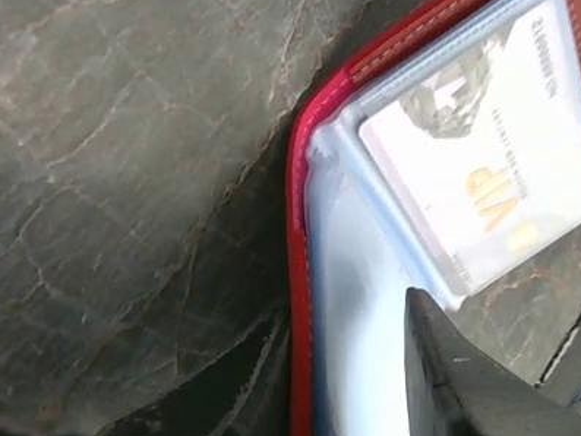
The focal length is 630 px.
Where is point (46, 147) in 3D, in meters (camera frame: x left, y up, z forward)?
(0.038, 0.011, 0.105)

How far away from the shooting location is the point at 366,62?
14.0 cm

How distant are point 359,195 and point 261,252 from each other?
26mm

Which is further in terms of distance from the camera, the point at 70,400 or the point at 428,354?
the point at 70,400

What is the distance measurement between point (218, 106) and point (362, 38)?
0.146 ft

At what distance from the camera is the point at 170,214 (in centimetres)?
12.5

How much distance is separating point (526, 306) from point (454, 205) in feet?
0.463

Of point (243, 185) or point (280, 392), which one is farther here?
point (243, 185)

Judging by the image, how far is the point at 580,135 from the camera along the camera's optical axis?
164 millimetres

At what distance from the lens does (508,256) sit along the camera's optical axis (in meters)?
0.178

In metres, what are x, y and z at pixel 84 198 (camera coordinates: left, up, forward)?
(0.035, 0.003, 0.112)

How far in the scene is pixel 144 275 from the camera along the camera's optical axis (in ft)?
0.410

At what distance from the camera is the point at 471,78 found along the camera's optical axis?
141mm

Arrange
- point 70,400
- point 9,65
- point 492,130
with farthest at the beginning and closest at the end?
1. point 492,130
2. point 70,400
3. point 9,65

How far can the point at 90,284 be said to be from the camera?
11.7 centimetres

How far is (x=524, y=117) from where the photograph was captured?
0.153 meters

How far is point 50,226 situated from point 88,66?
27mm

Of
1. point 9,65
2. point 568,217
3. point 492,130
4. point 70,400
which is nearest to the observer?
point 9,65

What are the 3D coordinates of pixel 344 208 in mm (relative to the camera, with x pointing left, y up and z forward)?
(-13, 2, 143)

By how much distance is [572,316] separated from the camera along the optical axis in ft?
1.101

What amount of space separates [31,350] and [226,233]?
4.3 cm

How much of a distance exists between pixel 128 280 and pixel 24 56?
0.044 meters
